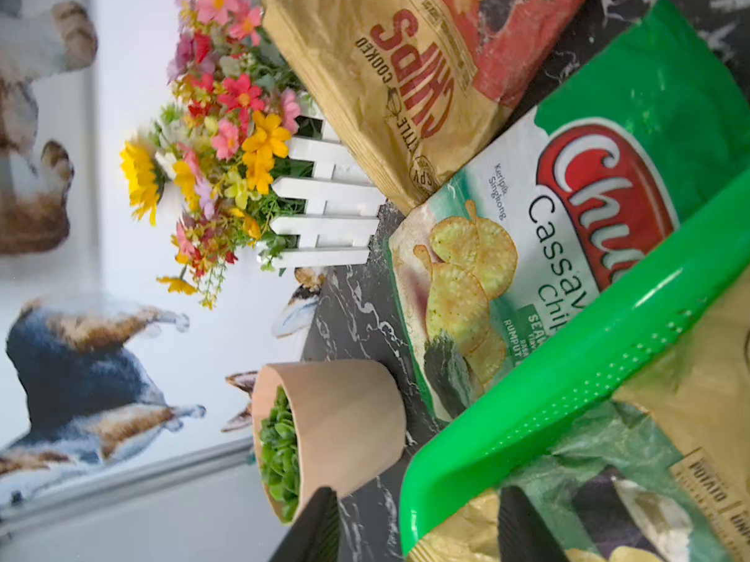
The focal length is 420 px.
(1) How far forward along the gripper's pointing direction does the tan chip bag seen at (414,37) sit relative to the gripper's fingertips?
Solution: Measured along the approach axis, the fingertips are short of the tan chip bag seen at (414,37) by 35.1 centimeters.
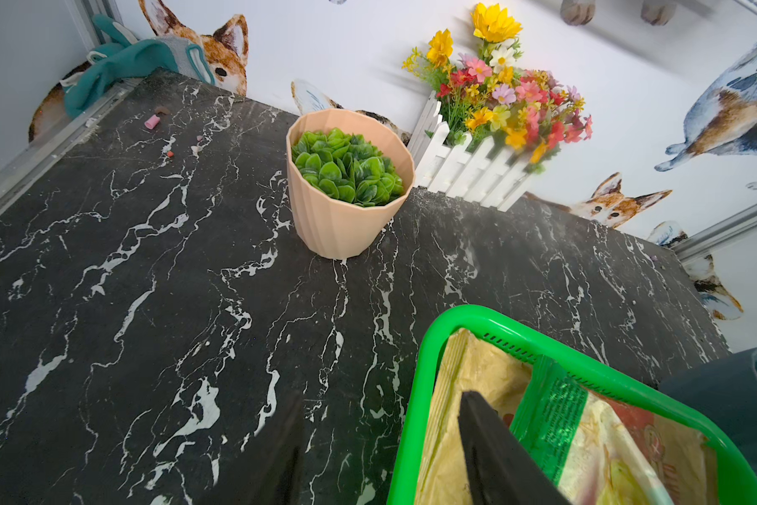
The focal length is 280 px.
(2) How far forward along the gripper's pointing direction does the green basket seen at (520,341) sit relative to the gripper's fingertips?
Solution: Measured along the approach axis, the fingertips are short of the green basket seen at (520,341) by 14.7 centimeters.
